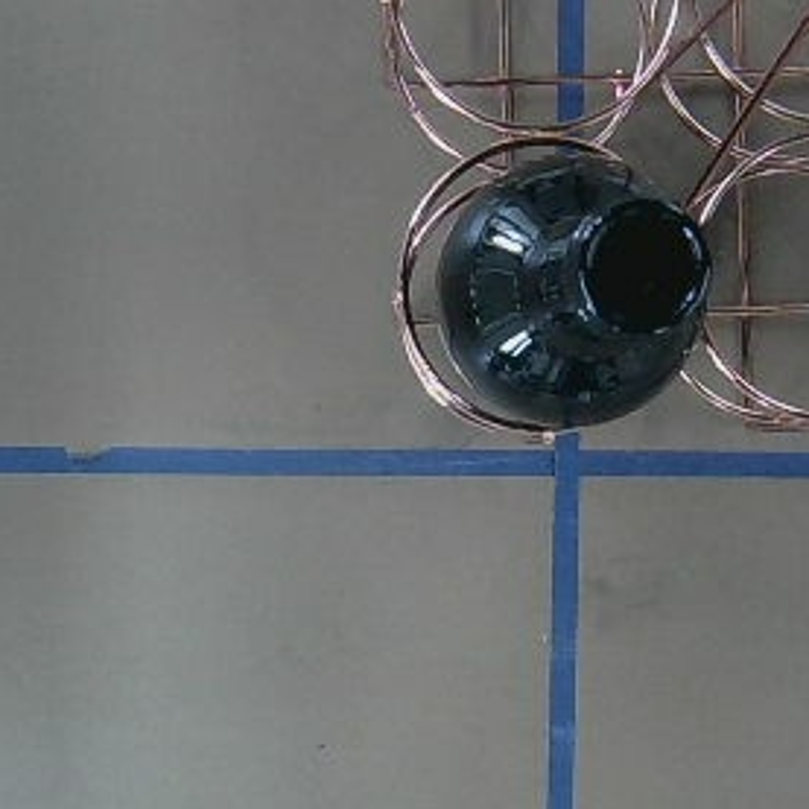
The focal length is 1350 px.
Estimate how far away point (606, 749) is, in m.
0.519
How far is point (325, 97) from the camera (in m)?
0.502
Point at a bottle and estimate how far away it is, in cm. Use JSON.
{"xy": [573, 273], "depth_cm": 26.1}
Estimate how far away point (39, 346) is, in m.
0.507
